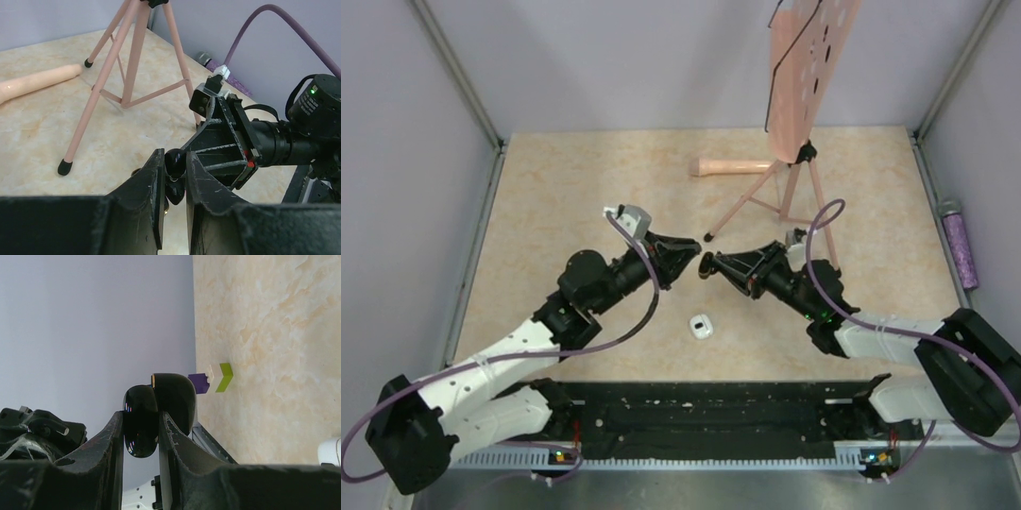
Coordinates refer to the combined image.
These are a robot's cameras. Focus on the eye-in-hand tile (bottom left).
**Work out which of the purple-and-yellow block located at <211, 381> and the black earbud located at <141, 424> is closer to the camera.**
The black earbud is closer to the camera.

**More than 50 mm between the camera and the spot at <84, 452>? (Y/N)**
Y

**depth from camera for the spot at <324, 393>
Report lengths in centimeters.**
Roughly 24.0 cm from the viewpoint.

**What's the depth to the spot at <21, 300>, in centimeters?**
67.2 cm or so.

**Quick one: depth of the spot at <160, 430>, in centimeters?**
12.8 cm from the camera.

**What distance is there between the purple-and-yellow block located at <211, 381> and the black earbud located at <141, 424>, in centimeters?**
Roughly 34.7 cm in a straight line.

